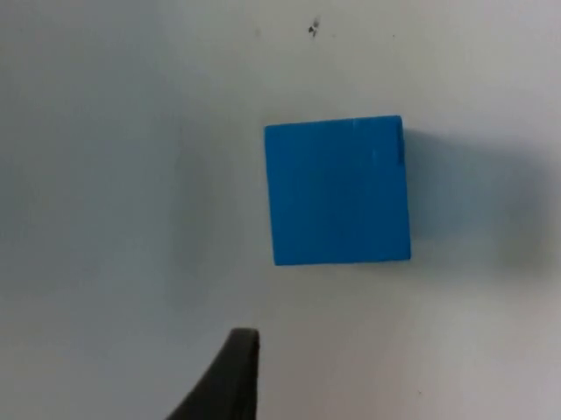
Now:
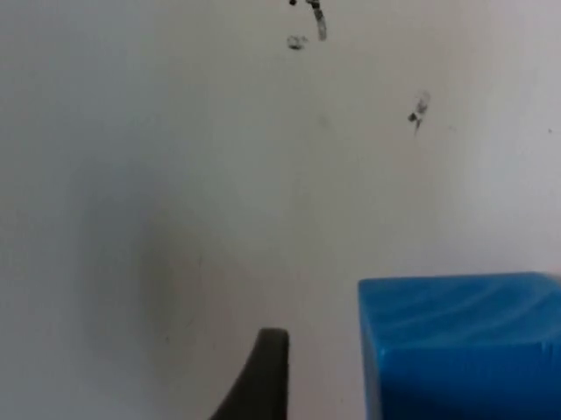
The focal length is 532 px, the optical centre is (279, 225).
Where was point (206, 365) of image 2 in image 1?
[188, 204]
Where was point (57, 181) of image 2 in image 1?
[95, 82]
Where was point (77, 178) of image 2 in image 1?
[108, 80]
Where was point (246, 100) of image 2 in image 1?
[216, 27]
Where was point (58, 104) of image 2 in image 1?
[98, 32]
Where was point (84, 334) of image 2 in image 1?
[109, 184]
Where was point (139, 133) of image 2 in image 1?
[148, 50]
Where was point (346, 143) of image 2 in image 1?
[278, 55]
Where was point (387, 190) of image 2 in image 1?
[305, 85]
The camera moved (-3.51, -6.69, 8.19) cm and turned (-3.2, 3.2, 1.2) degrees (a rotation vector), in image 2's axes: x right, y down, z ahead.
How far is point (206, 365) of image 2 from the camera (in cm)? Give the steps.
In image 1: (188, 204)
Lens distortion: small
Without the rotation = (188, 204) rotated by (3.2, -3.2, -1.2) degrees = (156, 176)
Shift in y = 176 - 365 = -189 px
Pixels from centre = 176 - 225 = -49 px
Depth = (focal length · move down - pixels from centre · move ahead) / shift = (532 · (-6.69) - (-49) · 8.19) / (-189) = (-3559.08 - (-401.31)) / (-189) = -3157.77 / (-189) = 16.7 cm
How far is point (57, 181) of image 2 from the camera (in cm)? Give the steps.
In image 1: (95, 82)
Lens distortion: small
Without the rotation = (95, 82) rotated by (3.2, -3.2, -1.2) degrees = (54, 51)
Shift in y = 51 - 181 = -130 px
Pixels from centre = 51 - 225 = -174 px
Depth = (focal length · move down - pixels from centre · move ahead) / shift = (532 · (-6.69) - (-174) · 8.19) / (-130) = (-3559.08 - (-1425.06)) / (-130) = -2134.02 / (-130) = 16.4 cm
